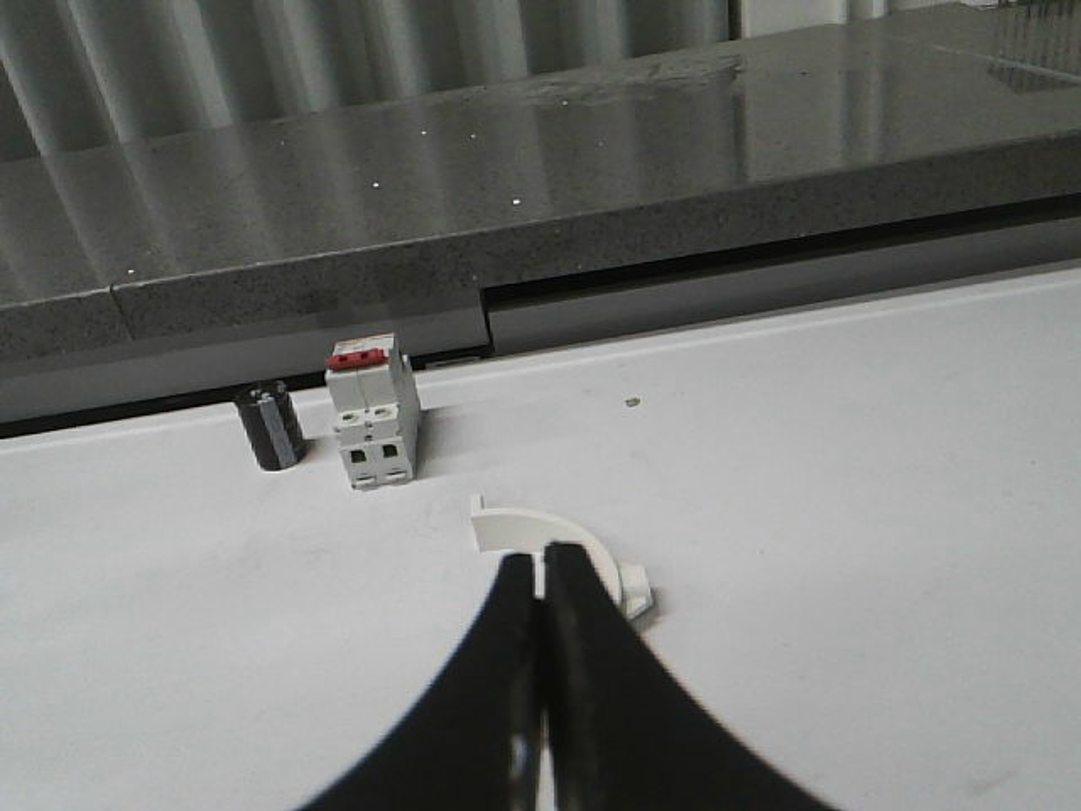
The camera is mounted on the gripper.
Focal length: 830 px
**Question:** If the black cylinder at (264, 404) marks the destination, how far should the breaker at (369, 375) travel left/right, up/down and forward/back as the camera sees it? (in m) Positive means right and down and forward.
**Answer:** -0.065, 0.016, 0.029

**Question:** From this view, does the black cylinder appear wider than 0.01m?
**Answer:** Yep

